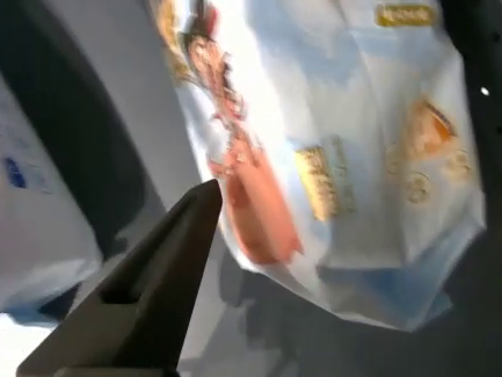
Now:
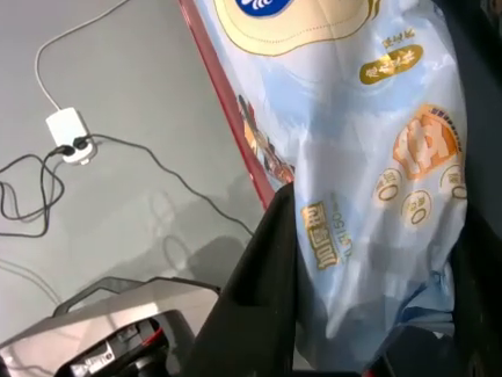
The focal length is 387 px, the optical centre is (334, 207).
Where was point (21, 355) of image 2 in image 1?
out of view
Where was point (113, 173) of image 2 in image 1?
out of view
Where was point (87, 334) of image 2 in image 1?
out of view
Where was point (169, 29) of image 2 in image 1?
out of view
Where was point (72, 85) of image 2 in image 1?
out of view
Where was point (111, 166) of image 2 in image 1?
out of view
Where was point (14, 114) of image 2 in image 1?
out of view
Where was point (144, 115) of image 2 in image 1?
out of view
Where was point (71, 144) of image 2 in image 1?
out of view
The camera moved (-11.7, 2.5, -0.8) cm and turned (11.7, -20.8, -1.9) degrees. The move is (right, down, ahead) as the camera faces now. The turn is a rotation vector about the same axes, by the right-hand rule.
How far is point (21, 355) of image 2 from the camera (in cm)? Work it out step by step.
Same point in image 1: out of view, so can't triangulate
Depth by eye ≈ 85.7 cm
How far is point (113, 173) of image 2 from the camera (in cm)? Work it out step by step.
Same point in image 1: out of view, so can't triangulate
Depth by eye ≈ 111.1 cm
